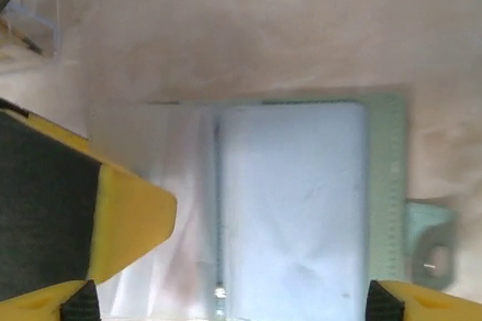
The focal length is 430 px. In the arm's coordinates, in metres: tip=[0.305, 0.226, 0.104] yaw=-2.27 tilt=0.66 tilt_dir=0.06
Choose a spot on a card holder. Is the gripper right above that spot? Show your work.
Card holder: at (294, 213)
Where the gripper would land: (336, 229)
Error right in the picture ≈ -0.017 m
Error up in the picture ≈ 0.005 m
Picture right, in the arm's axes = (cos(yaw), sin(yaw)) = (cos(-2.27), sin(-2.27)) = (-0.644, -0.765)
Picture up, in the arm's axes = (-sin(yaw), cos(yaw)) = (0.765, -0.644)
Move = error right × picture right + error up × picture up = -0.017 × (-0.644, -0.765) + 0.005 × (0.765, -0.644) = (0.015, 0.010) m
New position = tip + move = (0.305, 0.226) + (0.015, 0.010) = (0.320, 0.236) m
Length of the move = √(0.015² + 0.010²) = 0.018 m
Lined up (within 0.02 m)? 0.018 < 0.02, so yes
